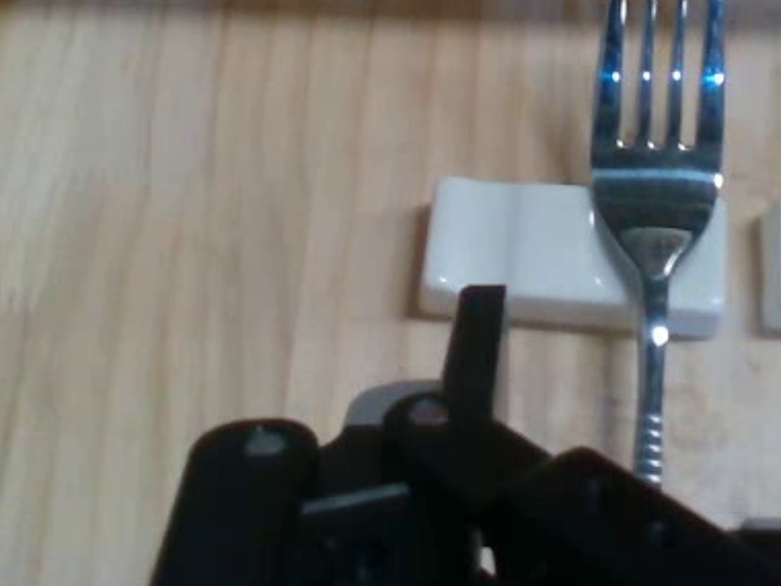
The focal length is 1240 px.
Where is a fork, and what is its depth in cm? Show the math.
Pixel: (654, 190)
Endpoints: (595, 209), (710, 212)
Apparent span = √((710 - 595)² + (212 - 209)²) = 115 px
Physical span ≈ 2.8 cm
Distance = focal length × physical span / apparent span = 1240 × 2.8 / 115 = 30.2 cm
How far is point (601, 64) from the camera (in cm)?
31.1
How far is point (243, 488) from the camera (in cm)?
11.3
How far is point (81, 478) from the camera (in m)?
0.287
